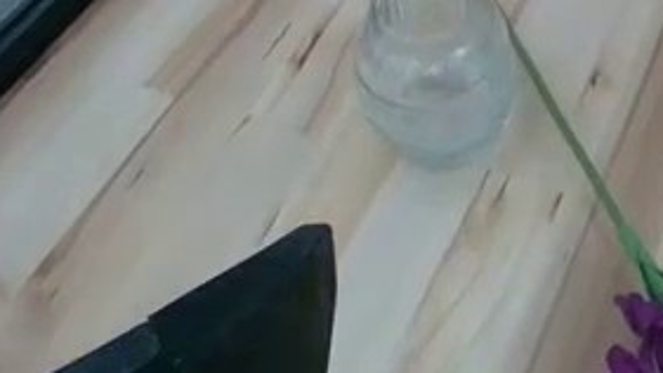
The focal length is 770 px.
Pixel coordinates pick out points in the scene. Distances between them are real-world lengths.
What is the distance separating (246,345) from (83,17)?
0.444 m

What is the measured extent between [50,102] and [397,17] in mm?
231

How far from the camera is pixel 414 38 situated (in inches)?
12.09

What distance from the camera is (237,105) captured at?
16.53 inches

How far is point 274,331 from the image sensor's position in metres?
0.084

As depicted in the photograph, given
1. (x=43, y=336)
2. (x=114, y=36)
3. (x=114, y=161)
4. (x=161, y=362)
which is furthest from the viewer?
(x=114, y=36)

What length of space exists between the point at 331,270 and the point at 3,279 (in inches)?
12.89

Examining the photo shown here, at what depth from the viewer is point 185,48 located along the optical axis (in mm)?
450

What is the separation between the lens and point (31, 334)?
1.224ft

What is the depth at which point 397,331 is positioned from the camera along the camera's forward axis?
333 millimetres

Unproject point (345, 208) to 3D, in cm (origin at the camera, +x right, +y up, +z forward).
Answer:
(0.8, -1.0, 37.1)

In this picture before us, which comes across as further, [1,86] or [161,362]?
[1,86]

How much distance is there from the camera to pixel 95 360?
0.072m

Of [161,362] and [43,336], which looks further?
[43,336]

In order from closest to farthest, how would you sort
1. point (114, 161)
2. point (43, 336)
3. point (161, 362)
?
point (161, 362) < point (43, 336) < point (114, 161)

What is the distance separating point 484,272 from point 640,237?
7.2 cm

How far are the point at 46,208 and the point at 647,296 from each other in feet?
0.958

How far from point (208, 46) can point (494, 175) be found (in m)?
0.185

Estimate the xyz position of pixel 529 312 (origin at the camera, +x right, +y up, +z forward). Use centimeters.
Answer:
(8.5, -5.4, 32.3)

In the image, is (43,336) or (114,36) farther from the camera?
(114,36)

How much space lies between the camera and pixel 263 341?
0.080 meters

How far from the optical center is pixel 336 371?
33.0cm

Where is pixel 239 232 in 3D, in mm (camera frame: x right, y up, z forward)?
(-41, -21, 377)
